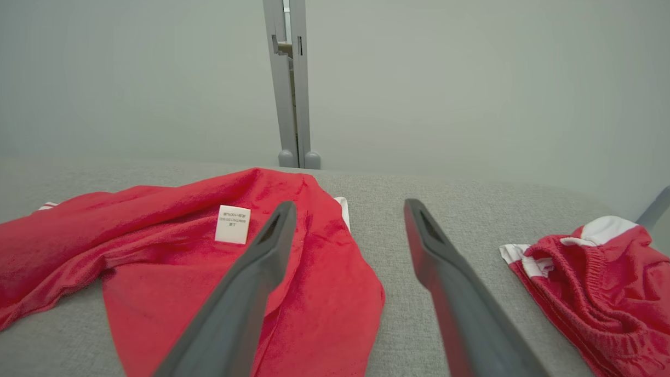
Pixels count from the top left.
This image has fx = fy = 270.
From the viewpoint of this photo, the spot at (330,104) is sixty-two centimetres away.
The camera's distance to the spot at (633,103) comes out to fifty-three centimetres.
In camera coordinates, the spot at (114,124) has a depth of seventy-one centimetres.
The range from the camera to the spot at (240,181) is twenty-nine centimetres.
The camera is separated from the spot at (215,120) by sixty-seven centimetres.
